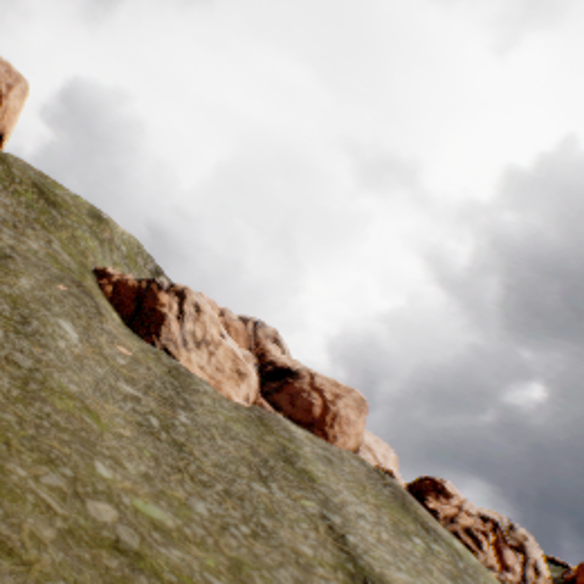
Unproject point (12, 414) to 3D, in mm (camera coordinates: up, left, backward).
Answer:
(-4824, 10972, -26297)

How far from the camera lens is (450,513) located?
2057 inches

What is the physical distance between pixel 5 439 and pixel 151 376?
777 inches

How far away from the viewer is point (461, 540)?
49.4 metres

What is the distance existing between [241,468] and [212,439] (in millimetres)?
3030

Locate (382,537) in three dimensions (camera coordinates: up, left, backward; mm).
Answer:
(-12883, -4401, -38003)

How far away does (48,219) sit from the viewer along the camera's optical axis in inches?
2497

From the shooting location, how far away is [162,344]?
52.9 meters

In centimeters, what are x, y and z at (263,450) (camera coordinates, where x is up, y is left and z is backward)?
(-943, 190, -4213)

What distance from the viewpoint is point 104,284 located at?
56.8m

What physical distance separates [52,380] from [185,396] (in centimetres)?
1337

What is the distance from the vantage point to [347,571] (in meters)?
30.1

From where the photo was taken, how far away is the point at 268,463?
3950 cm

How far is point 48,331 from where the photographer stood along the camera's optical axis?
36.6m

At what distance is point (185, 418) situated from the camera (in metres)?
39.9
